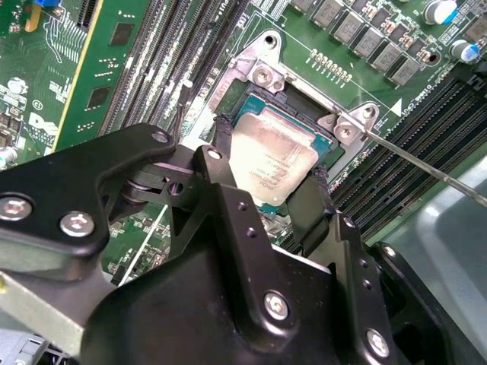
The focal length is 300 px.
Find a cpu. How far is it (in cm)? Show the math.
Pixel: (268, 147)
Opposite edges: (231, 130), (304, 178)
Size in pixels = sqrt((304 - 231)^2 + (178 - 130)^2) = 87 px
Actual size: about 4.3 cm
Distance = focal length * actual size / size in pixels = 300 * 4.3 / 87 = 14.8 cm
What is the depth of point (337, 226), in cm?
11.5
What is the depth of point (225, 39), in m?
0.13
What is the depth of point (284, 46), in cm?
12.8
